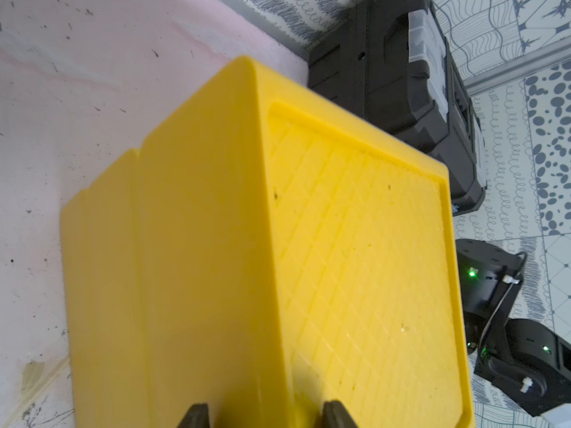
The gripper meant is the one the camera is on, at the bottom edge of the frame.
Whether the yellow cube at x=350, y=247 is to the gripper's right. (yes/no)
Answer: Yes.
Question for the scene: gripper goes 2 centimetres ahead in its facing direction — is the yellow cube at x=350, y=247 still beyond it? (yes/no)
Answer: Yes.
